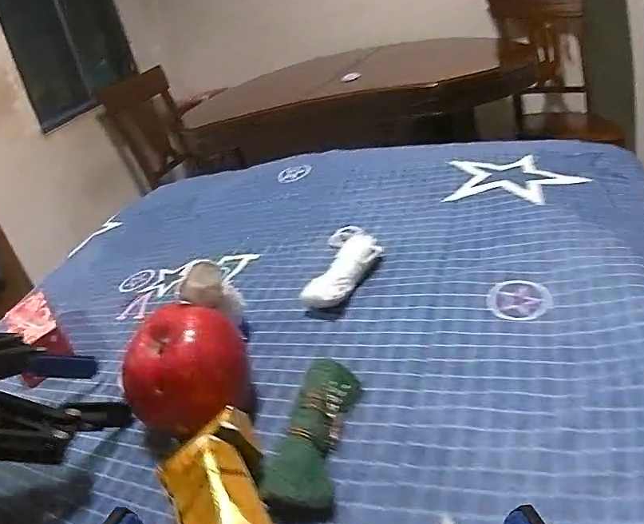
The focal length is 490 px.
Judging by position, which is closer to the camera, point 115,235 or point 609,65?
point 115,235

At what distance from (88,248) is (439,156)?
482 millimetres

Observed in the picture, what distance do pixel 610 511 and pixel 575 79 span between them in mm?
2175

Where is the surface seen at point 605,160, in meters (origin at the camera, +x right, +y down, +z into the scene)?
(0.314, -0.130, 0.481)

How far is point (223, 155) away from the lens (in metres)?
1.342

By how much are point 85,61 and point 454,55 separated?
5.114 ft

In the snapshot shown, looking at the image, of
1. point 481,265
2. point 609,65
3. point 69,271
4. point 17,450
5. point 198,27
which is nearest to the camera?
point 17,450

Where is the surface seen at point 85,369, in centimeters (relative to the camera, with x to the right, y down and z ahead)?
(-17.6, 7.2, 32.7)

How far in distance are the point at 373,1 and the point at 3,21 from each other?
1513 millimetres

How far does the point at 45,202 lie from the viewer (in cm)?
157.6

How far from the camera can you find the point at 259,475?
212mm

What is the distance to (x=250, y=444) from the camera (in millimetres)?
213

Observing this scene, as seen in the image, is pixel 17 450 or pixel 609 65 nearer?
pixel 17 450

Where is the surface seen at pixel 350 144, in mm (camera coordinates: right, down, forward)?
(67, -283, 1144)

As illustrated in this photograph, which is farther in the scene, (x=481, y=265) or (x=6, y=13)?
(x=6, y=13)

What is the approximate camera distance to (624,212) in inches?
14.75

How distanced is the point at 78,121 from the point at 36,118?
22.0cm

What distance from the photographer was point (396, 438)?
0.228m

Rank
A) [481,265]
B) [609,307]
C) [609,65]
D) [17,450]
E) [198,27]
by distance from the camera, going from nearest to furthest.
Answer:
[17,450]
[609,307]
[481,265]
[609,65]
[198,27]

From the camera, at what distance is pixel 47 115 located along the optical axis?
1.657 metres

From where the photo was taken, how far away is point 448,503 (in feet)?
0.610

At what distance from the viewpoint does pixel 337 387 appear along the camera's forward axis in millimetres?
252

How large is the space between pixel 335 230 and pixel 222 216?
176 millimetres
